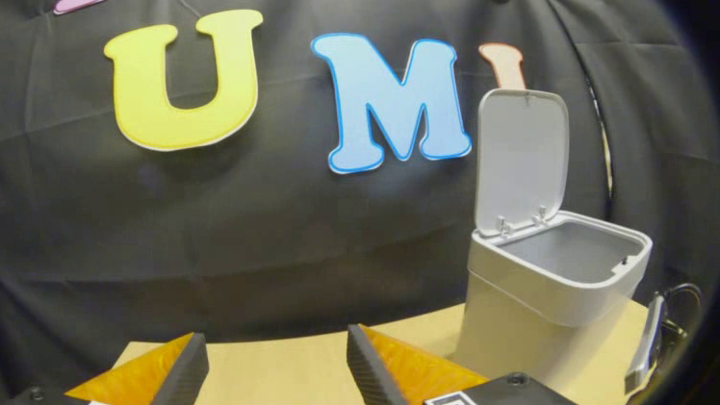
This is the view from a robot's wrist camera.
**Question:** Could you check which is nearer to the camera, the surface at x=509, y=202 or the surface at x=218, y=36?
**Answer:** That would be the surface at x=509, y=202.

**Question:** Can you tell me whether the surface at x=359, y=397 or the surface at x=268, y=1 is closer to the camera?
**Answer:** It looks like the surface at x=359, y=397 is nearer.

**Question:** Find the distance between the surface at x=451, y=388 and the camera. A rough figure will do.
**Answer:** The depth is 82 mm.

